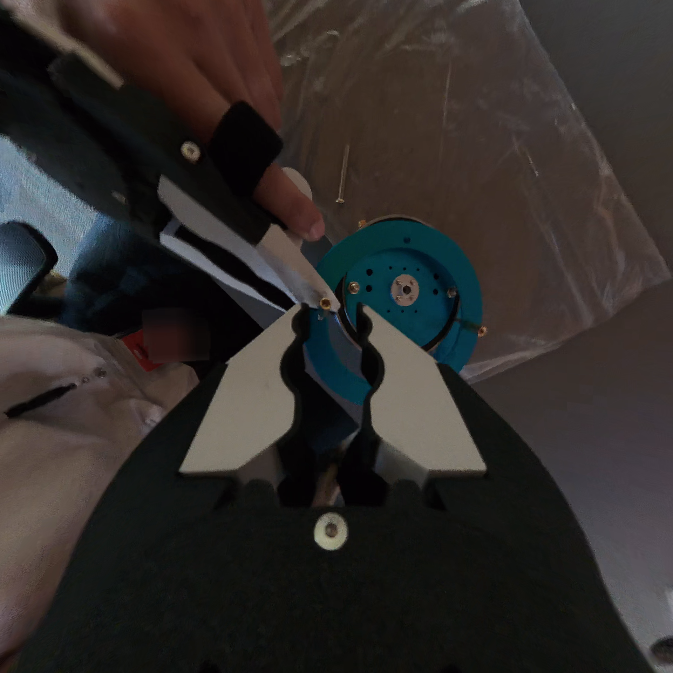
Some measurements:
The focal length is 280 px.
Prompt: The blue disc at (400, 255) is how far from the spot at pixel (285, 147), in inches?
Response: 4.4 in

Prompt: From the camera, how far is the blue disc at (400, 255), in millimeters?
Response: 178 mm

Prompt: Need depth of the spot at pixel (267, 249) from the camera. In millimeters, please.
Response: 124 mm

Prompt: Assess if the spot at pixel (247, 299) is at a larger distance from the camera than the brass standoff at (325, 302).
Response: yes

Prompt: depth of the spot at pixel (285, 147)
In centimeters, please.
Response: 19.8 cm

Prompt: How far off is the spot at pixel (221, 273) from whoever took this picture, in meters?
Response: 0.161 m

